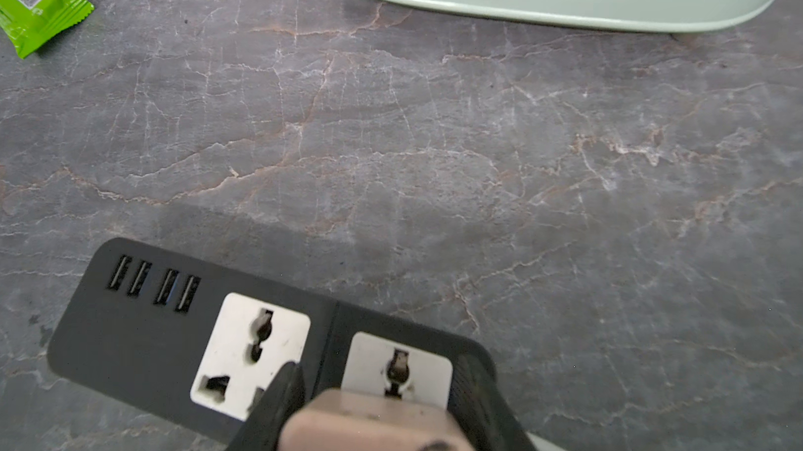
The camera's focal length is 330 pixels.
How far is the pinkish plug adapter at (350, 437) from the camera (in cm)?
6.6
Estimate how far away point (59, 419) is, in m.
0.142
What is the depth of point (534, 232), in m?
0.148
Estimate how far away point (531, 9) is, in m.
0.163
